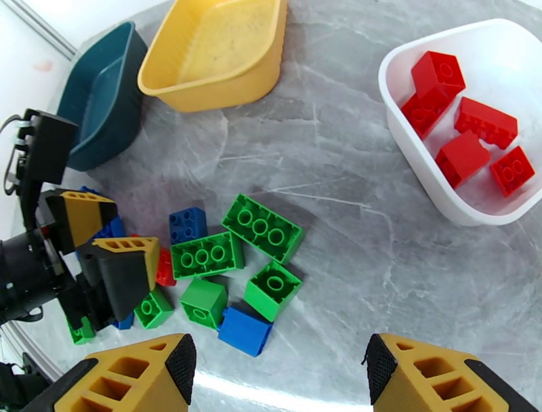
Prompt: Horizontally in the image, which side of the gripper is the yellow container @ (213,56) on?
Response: left

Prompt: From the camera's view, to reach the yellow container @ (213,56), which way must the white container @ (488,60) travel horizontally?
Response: left

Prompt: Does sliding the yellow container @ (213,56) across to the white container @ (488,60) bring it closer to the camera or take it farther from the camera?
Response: closer

